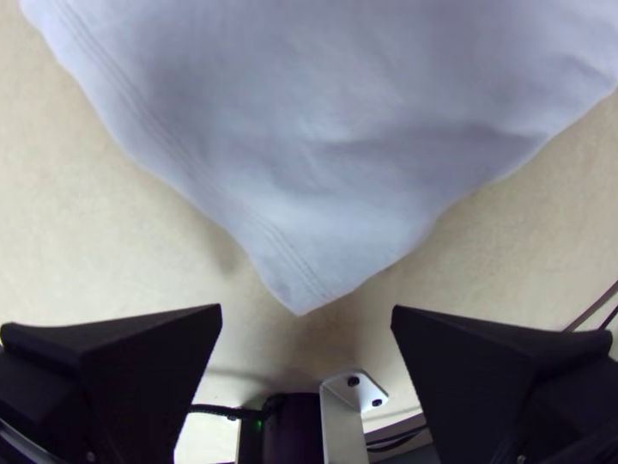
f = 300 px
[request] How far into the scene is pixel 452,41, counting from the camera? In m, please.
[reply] Maybe 0.079 m.
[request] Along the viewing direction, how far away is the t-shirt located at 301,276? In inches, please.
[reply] Looks like 4.9 in.
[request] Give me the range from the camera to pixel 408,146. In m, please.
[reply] About 0.099 m from the camera.
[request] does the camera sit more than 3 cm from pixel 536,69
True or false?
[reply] true
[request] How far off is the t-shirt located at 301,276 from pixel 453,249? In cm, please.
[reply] Just about 6.9 cm.
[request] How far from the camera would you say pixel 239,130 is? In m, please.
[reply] The depth is 0.093 m.
